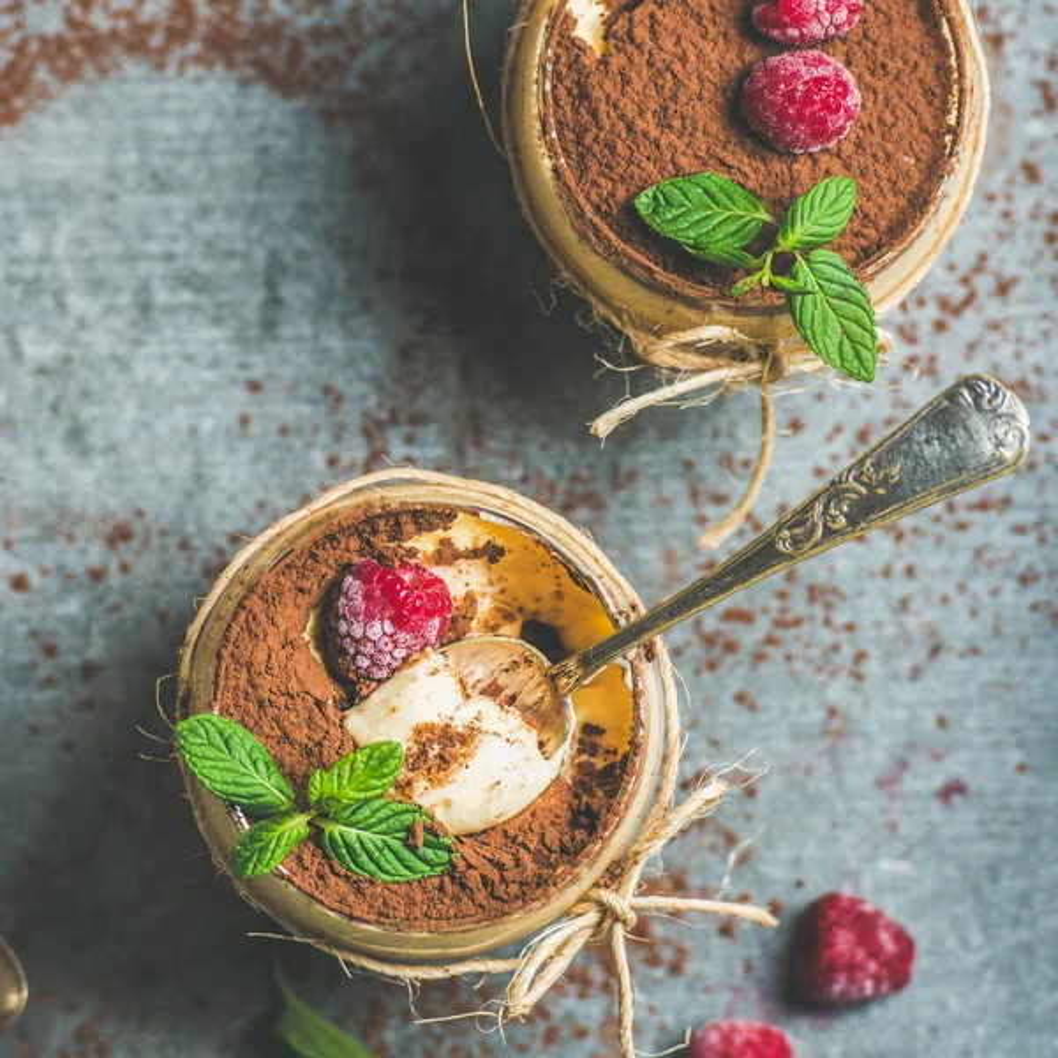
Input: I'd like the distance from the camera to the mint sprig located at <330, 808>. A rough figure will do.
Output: ~36 cm
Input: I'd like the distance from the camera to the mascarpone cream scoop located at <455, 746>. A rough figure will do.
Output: ~37 cm
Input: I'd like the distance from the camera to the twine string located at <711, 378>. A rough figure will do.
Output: ~39 cm
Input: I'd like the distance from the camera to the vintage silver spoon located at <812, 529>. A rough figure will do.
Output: ~35 cm
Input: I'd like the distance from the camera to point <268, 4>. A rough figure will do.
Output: ~43 cm
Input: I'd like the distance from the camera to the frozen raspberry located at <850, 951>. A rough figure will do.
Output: ~42 cm
